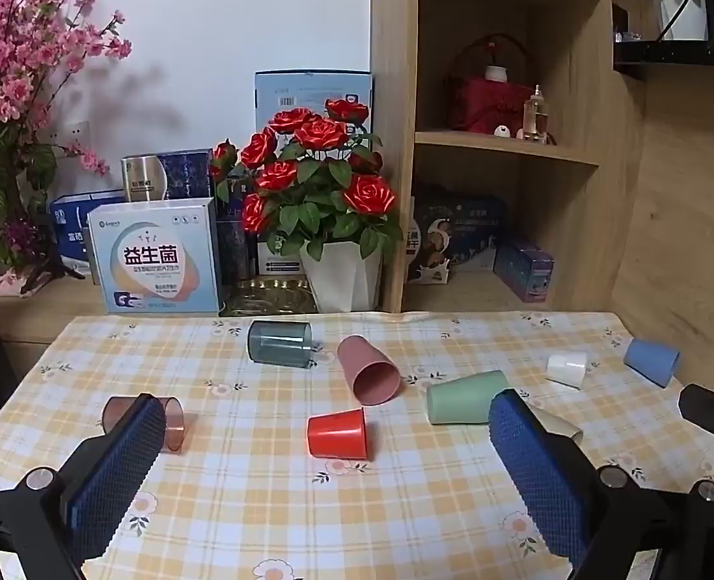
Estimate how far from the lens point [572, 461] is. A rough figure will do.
0.08 m, roughly.

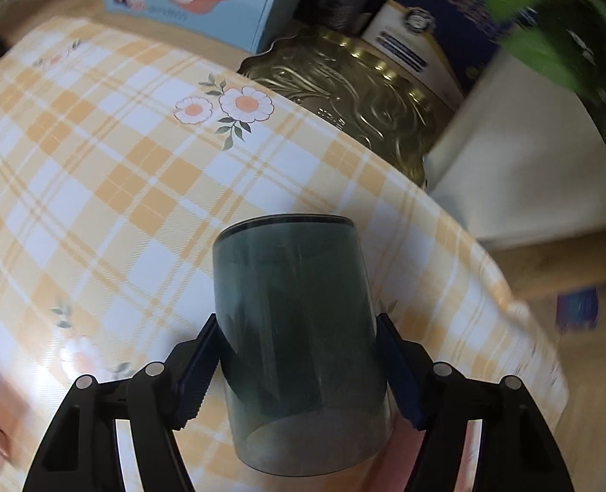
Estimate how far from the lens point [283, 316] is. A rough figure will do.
0.08 m, roughly.

